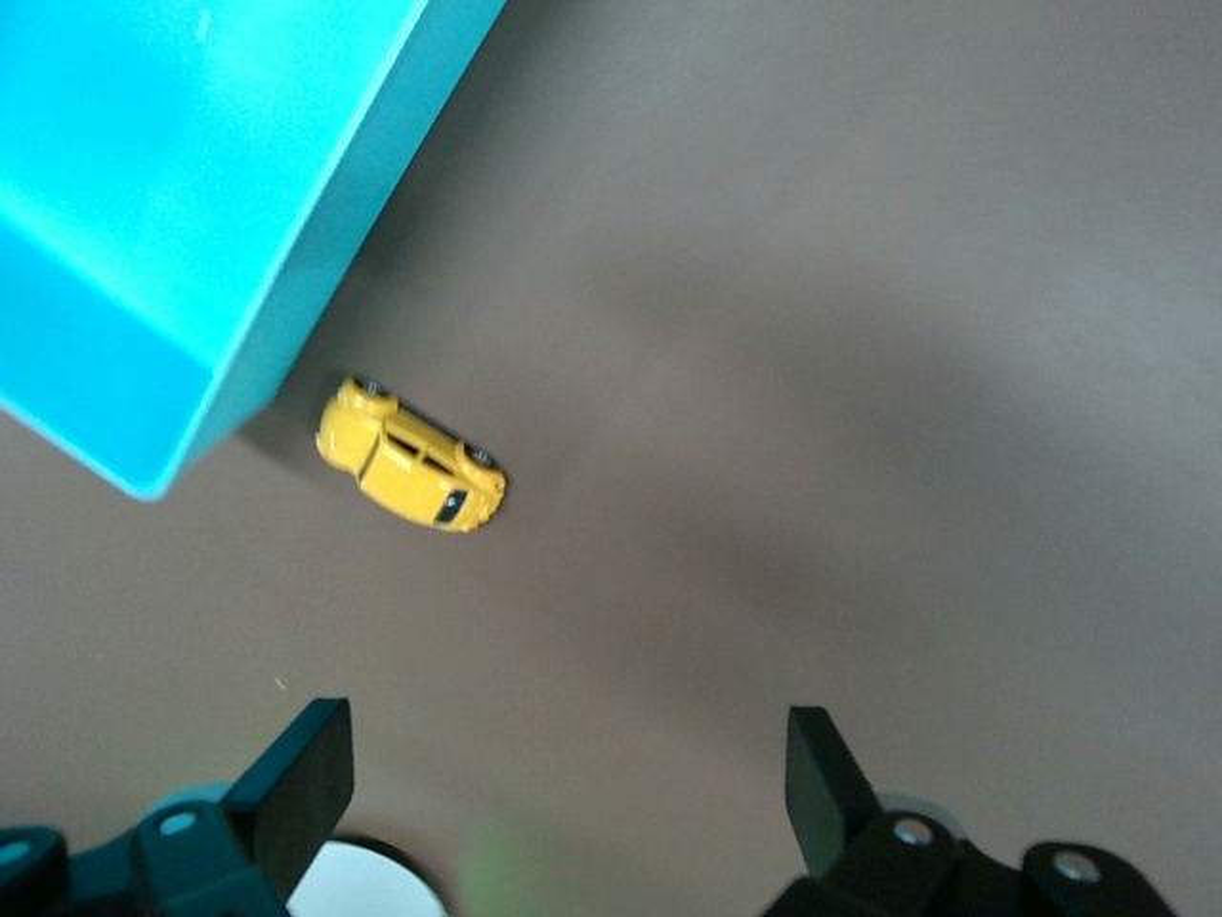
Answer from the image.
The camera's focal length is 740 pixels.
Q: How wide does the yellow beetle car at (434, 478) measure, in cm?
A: 5.1 cm
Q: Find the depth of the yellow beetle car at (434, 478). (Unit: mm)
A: 387 mm
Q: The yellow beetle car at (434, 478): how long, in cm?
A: 10.4 cm
